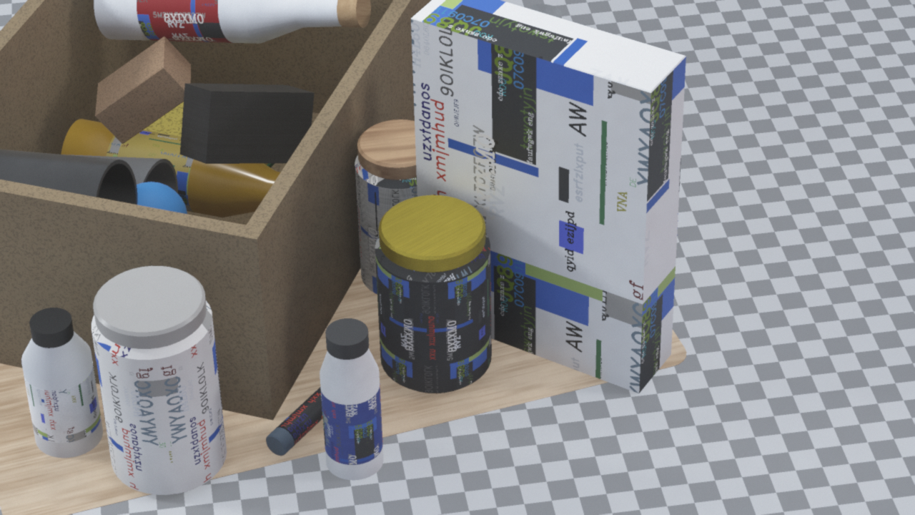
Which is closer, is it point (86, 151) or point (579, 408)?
point (579, 408)

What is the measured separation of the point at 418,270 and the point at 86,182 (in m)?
0.258

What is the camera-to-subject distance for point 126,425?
1620 mm

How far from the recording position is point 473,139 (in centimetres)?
168.5

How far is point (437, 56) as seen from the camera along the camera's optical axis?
1.659 metres

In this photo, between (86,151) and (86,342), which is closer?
(86,342)

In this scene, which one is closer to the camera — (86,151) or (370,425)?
(370,425)

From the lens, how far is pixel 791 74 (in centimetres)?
207.9

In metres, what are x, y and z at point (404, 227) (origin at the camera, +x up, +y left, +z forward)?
(0.022, 0.038, 1.690)

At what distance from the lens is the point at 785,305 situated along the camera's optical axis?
182.0 centimetres

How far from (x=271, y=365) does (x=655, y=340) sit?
0.288 meters

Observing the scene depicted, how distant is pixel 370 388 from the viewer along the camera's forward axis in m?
1.625

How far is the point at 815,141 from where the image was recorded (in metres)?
1.996

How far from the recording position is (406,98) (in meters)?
1.905

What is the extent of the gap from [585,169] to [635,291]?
0.104 meters

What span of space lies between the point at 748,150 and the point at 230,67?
460mm

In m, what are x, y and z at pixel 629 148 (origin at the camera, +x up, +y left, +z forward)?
(0.076, -0.120, 1.609)
